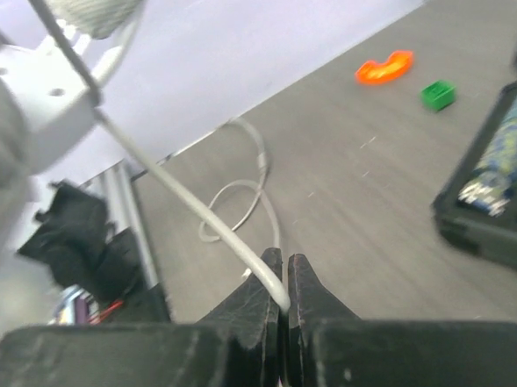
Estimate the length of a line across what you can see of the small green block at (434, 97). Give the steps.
Real size: about 4.1 cm
Edges: (424, 103), (453, 86)
Size in pixels = sqrt((453 - 424)^2 + (103 - 86)^2) = 34 px
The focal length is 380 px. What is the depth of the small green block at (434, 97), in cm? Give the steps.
Depth = focal length * real size / size in pixels = 380 * 4.1 / 34 = 45.8 cm
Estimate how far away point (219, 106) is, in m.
0.743
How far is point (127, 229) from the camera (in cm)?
55.7
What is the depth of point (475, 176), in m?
0.348
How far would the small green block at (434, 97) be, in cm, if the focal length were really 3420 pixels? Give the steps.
Depth = focal length * real size / size in pixels = 3420 * 4.1 / 34 = 412.4 cm
